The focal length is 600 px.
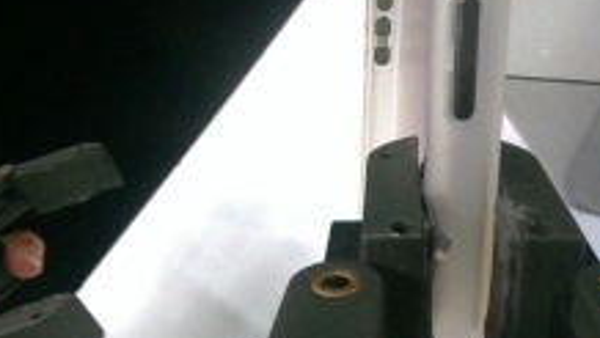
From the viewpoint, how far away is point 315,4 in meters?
0.560

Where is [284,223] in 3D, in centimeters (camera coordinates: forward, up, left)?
(39.6, -3.6, 0.8)

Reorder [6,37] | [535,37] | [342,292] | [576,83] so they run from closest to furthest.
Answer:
[342,292]
[576,83]
[535,37]
[6,37]

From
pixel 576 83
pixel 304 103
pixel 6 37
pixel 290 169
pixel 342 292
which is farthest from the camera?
pixel 6 37

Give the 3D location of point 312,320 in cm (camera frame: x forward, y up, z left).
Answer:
(6.8, -1.7, -0.2)

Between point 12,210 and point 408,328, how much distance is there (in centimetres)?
25.5

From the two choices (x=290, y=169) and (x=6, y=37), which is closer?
(x=290, y=169)

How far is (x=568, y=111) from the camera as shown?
0.192 metres

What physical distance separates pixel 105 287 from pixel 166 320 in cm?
9.9

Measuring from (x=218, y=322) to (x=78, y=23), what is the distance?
58.2cm

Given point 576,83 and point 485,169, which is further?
point 576,83

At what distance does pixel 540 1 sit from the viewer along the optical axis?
24.0 centimetres

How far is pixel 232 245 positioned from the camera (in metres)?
0.420

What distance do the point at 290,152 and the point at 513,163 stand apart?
0.342 metres

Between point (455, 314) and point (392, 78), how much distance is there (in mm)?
94

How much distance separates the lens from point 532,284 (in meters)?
0.076

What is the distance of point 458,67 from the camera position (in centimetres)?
7.5

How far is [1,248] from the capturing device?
0.954 feet

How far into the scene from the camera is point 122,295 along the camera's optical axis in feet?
1.546

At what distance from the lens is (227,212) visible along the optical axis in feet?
1.467

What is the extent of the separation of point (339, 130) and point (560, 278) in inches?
13.61

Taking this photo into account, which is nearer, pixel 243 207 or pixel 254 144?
pixel 243 207

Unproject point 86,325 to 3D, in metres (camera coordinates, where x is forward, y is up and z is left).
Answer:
(0.205, -0.051, 0.068)
